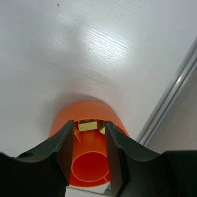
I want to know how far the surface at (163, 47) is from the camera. It's 314mm away.
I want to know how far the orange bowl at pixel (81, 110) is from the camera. It's 266mm away.
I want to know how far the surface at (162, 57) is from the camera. It's 321mm away.
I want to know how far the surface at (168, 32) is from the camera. It's 305mm away.
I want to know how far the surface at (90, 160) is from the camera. It's 281mm away.
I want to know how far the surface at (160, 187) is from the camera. It's 42mm away.
